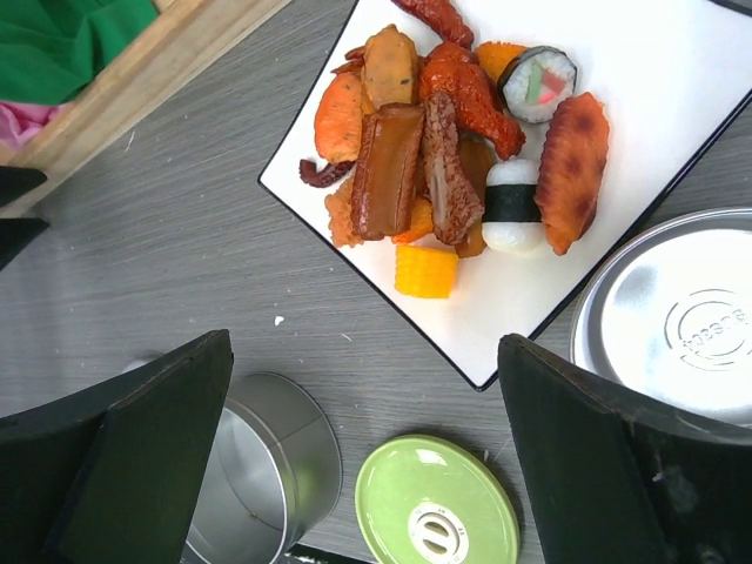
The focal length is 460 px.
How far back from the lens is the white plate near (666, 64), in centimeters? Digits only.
21.1

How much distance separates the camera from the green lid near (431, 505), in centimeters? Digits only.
30.4

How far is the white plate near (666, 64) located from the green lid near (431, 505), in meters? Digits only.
0.282

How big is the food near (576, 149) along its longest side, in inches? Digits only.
3.0

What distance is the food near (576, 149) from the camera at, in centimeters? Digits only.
21.2

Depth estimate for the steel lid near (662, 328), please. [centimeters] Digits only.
23.6

